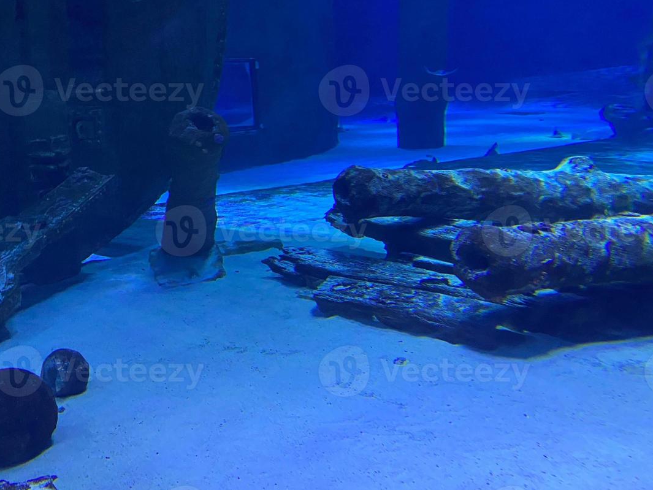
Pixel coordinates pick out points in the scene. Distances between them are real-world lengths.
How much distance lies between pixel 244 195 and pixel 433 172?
6.92 metres

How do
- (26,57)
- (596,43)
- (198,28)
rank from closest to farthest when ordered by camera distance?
(26,57), (198,28), (596,43)

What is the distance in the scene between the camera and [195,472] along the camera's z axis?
277 centimetres

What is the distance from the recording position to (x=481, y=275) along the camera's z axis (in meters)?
3.71

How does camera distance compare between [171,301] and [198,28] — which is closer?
[171,301]

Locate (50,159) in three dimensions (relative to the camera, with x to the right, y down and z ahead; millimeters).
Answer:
(-2746, -848, 5501)

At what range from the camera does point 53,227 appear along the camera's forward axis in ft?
16.4

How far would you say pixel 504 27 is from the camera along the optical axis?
33.0 meters

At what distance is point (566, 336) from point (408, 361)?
1.24m

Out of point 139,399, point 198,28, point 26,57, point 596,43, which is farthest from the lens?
point 596,43

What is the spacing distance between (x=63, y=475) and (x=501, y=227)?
10.1ft

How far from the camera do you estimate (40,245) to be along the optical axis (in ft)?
16.1

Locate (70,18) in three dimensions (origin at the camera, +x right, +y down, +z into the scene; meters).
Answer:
(-2.71, -2.40, 5.85)

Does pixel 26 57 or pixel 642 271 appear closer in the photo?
pixel 642 271

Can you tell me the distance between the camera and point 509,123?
25250 mm

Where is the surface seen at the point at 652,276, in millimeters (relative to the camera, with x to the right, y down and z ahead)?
(2418, 237, 4013)

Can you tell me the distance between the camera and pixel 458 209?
536 centimetres

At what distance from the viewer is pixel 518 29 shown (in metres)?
33.0

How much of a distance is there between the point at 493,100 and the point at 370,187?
99.1 feet

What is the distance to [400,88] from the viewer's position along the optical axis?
55.3ft

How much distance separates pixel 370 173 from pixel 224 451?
2921mm

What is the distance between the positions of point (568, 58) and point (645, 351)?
32886 mm
